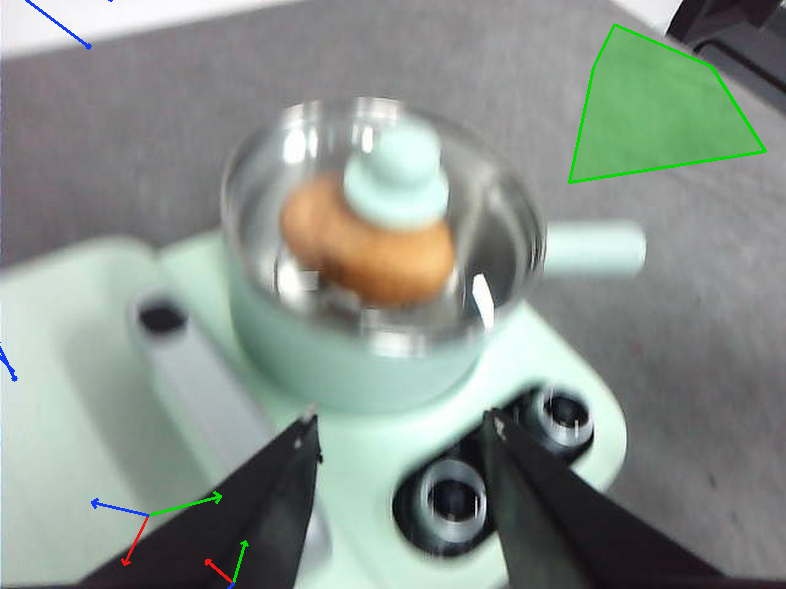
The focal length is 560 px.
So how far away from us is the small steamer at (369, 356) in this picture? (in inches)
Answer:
Maybe 9.3 in.
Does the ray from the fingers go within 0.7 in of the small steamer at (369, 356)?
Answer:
No.
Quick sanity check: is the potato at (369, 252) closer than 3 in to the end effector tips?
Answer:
No.
